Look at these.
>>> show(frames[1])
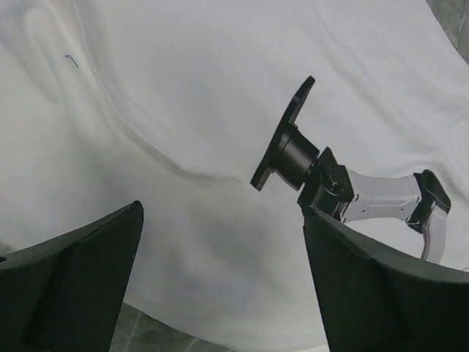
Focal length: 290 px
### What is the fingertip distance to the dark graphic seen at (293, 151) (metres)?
0.098 m.

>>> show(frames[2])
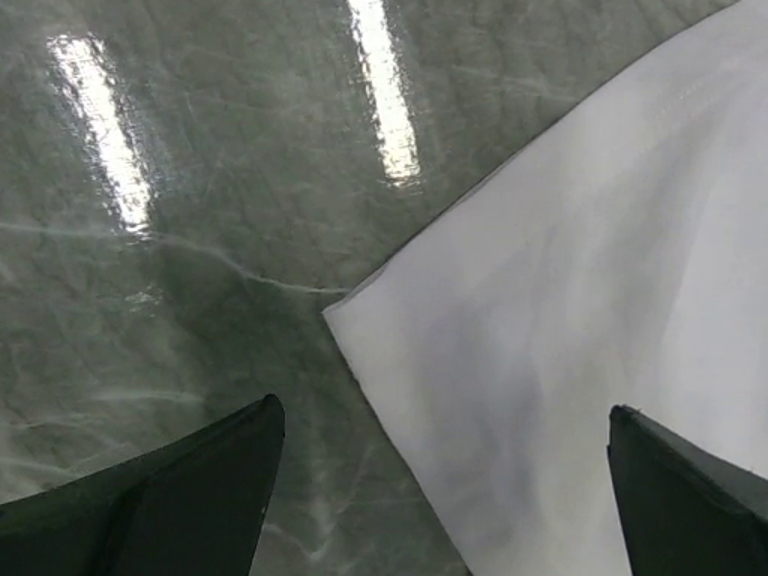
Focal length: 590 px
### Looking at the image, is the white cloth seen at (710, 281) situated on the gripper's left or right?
Right.

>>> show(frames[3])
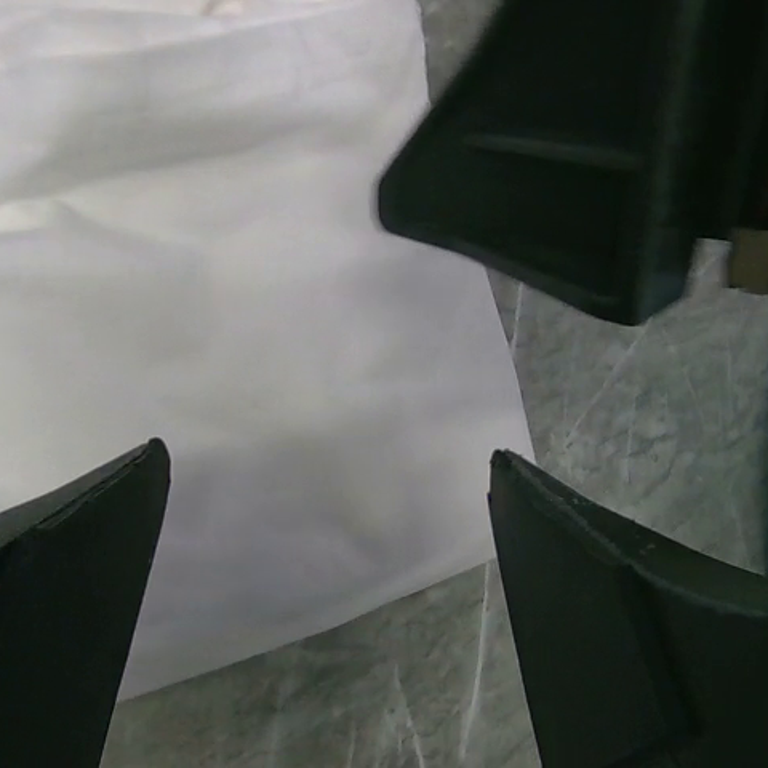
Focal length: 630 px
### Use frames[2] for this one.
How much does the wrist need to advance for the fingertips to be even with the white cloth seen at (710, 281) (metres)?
0.065 m.

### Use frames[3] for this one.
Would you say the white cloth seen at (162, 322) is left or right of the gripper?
Left.

